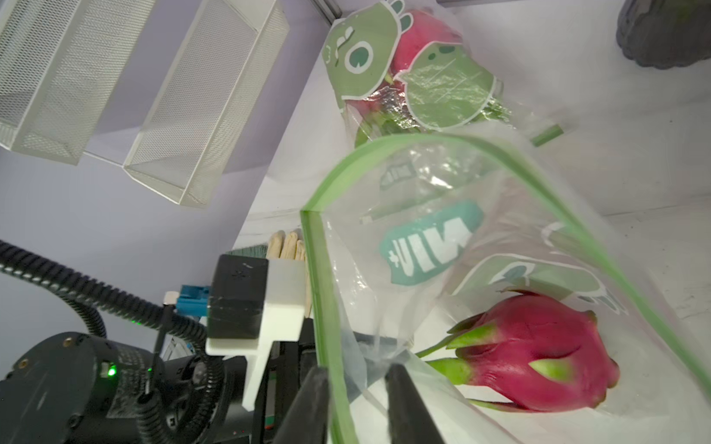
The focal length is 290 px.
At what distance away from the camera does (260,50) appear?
0.44 m

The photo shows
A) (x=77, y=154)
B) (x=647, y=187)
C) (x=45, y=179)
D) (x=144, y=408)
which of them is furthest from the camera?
(x=45, y=179)

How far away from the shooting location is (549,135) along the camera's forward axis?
327 millimetres

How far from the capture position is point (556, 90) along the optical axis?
14.22 inches

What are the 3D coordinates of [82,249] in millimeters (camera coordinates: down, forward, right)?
(43, 476, -449)

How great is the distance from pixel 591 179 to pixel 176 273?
706mm

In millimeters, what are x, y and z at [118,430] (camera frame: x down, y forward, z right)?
(99, 149, -121)

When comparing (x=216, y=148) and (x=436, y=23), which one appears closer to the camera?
(x=436, y=23)

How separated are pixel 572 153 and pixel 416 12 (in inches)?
10.11

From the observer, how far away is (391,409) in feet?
0.26

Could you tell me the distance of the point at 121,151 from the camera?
0.47m

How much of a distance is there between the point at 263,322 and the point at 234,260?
0.03 meters

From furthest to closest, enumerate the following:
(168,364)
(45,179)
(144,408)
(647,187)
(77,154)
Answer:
(45,179)
(77,154)
(647,187)
(168,364)
(144,408)

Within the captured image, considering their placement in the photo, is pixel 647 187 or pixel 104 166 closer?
pixel 647 187

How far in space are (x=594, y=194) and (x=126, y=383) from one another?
42.7 centimetres

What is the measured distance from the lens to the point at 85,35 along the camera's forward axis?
30.5cm

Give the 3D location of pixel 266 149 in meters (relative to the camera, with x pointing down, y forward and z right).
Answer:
(-0.155, 0.660, -0.205)

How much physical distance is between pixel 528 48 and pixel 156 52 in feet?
1.84

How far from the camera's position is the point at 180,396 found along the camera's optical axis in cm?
18.3

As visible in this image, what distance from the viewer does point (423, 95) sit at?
14.89 inches

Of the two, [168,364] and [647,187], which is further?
[647,187]

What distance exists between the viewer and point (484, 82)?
340 mm
